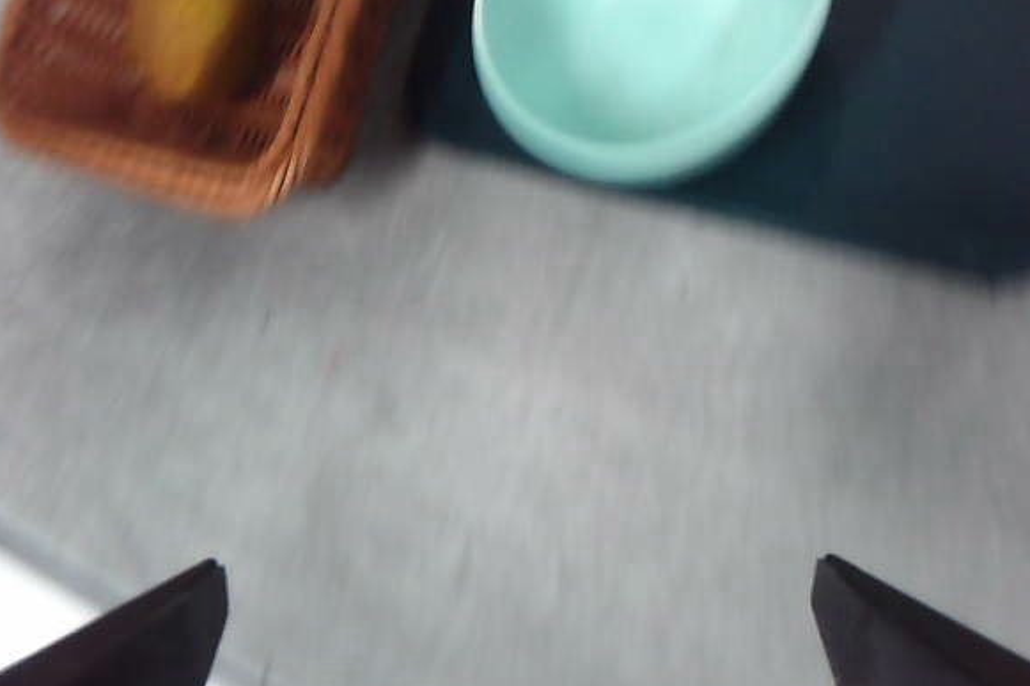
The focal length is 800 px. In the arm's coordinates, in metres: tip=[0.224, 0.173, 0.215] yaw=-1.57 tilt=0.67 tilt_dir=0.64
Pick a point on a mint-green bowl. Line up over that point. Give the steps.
Mint-green bowl: at (630, 75)
Where the gripper would land: (735, 546)
Error right in the image ~ -0.033 m
Error up in the image ~ 0.182 m
Image right, in the arm's axes = (cos(yaw), sin(yaw)) = (cos(-1.57), sin(-1.57)) = (0.001, -1.000)
Image up, in the arm's axes = (-sin(yaw), cos(yaw)) = (1.000, 0.001)
Move = error right * image right + error up * image up = -0.033 * (0.001, -1.000) + 0.182 * (1.000, 0.001) = (0.182, 0.033) m
Target = tip + move = (0.224, 0.173) + (0.182, 0.033) = (0.406, 0.206) m
Distance to move = sqrt(0.182**2 + 0.033**2) = 0.185 m
Lined up before the move (within 0.02 m)? 0.185 >= 0.02, so no
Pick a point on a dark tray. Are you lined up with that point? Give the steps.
Dark tray: at (920, 144)
Where the gripper would land: (735, 546)
Error right in the image ~ 0.067 m
Error up in the image ~ 0.140 m
Image right, in the arm's axes = (cos(yaw), sin(yaw)) = (cos(-1.57), sin(-1.57)) = (0.001, -1.000)
Image up, in the arm's axes = (-sin(yaw), cos(yaw)) = (1.000, 0.001)
Move = error right * image right + error up * image up = 0.067 * (0.001, -1.000) + 0.140 * (1.000, 0.001) = (0.140, -0.067) m
Target = tip + move = (0.224, 0.173) + (0.140, -0.067) = (0.364, 0.106) m
Distance to move = sqrt(0.140**2 + (-0.067)**2) = 0.155 m
Lined up (within 0.02 m)? 0.155 >= 0.02, so no
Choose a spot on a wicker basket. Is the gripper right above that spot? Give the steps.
Wicker basket: at (70, 100)
Where the gripper would land: (735, 546)
Error right in the image ~ -0.297 m
Error up in the image ~ 0.203 m
Image right, in the arm's axes = (cos(yaw), sin(yaw)) = (cos(-1.57), sin(-1.57)) = (0.001, -1.000)
Image up, in the arm's axes = (-sin(yaw), cos(yaw)) = (1.000, 0.001)
Move = error right * image right + error up * image up = -0.297 * (0.001, -1.000) + 0.203 * (1.000, 0.001) = (0.203, 0.297) m
Target = tip + move = (0.224, 0.173) + (0.203, 0.297) = (0.427, 0.470) m
Distance to move = sqrt(0.203**2 + 0.297**2) = 0.360 m
Lined up (within 0.02 m)? 0.360 >= 0.02, so no
